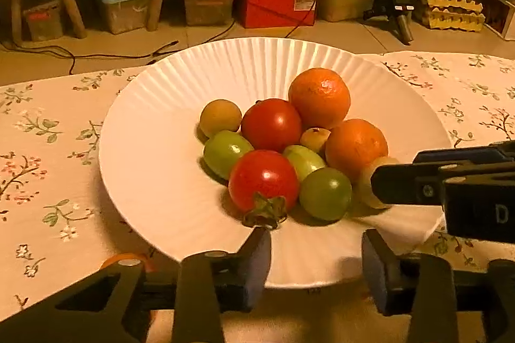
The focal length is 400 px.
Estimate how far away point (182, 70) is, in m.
0.265
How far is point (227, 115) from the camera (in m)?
0.239
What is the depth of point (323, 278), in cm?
15.9
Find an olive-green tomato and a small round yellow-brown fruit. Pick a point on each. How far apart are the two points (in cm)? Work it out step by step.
Olive-green tomato: pixel (226, 147), depth ~ 22.4 cm
Small round yellow-brown fruit: pixel (220, 113), depth ~ 23.8 cm
Difference in the image plane ~ 2.2 cm
Depth difference = 23.8 - 22.4 = 1.4 cm
Straight-line distance = sqrt(difference in the image plane**2 + depth difference**2) = sqrt(2.2**2 + 1.4**2) = 2.6 cm
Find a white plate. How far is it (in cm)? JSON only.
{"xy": [158, 185], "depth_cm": 19.9}
